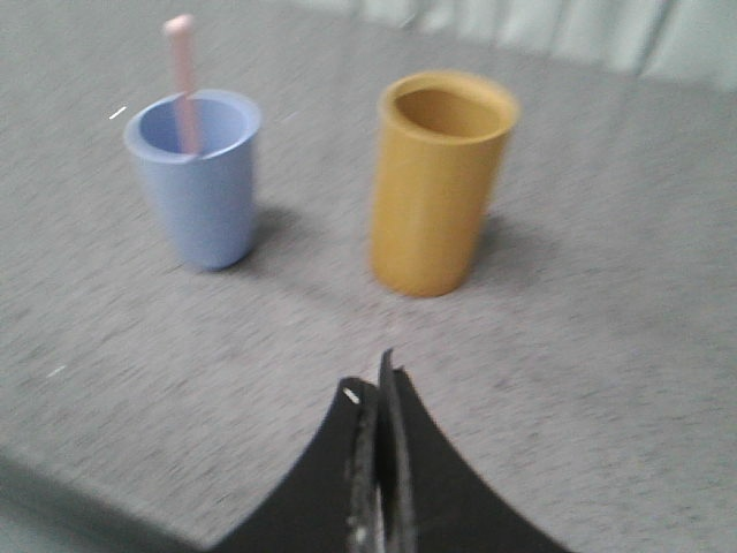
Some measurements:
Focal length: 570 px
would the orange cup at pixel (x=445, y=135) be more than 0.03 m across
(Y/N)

Y.

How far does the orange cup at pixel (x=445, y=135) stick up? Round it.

Its top is 0.13 m up.

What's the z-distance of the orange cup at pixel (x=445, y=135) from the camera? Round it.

About 0.40 m.

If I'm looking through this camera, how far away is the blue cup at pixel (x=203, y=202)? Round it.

0.36 m or so.

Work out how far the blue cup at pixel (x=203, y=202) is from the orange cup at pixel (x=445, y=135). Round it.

0.17 m or so.

